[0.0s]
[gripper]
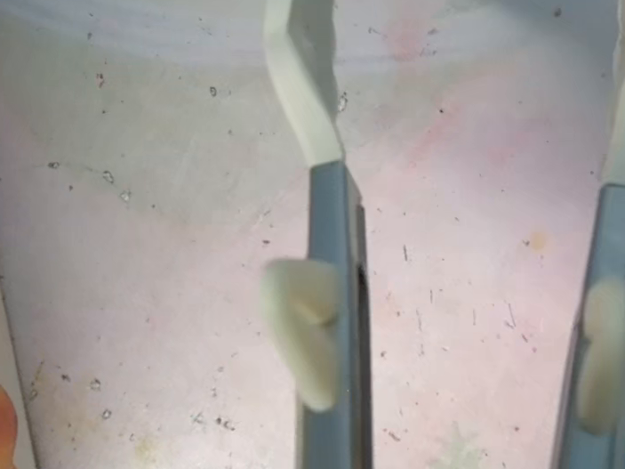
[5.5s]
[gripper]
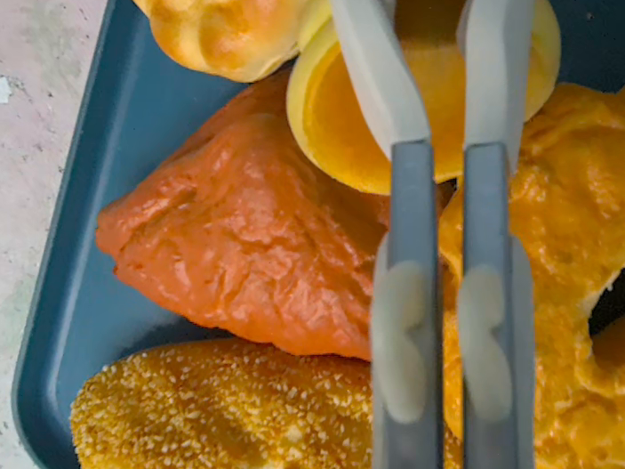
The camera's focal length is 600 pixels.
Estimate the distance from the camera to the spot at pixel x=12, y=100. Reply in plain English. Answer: The range from the camera to the spot at pixel x=12, y=100 is 27.1 cm.
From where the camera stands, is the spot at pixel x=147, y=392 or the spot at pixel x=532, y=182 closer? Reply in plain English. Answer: Measured from the camera, the closer of the spot at pixel x=147, y=392 and the spot at pixel x=532, y=182 is the spot at pixel x=532, y=182.
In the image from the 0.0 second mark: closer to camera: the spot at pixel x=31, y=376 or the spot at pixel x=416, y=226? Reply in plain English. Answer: Between the spot at pixel x=31, y=376 and the spot at pixel x=416, y=226, the one that comes first in depth is the spot at pixel x=416, y=226.
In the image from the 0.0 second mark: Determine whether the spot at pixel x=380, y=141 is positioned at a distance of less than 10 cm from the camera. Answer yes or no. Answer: No.
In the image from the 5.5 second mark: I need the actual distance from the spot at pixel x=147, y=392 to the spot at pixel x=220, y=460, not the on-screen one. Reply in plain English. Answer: The spot at pixel x=147, y=392 and the spot at pixel x=220, y=460 sit about 4.2 cm from each other.
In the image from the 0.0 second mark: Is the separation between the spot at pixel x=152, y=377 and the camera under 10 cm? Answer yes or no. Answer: No.
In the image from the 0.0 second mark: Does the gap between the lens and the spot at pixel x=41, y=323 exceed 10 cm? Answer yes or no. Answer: Yes.
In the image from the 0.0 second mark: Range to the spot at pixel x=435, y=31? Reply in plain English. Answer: In camera coordinates, the spot at pixel x=435, y=31 has a depth of 21.0 cm.
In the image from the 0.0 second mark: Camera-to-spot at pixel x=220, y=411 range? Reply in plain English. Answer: Relative to the camera, the spot at pixel x=220, y=411 sits at a depth of 22.8 cm.
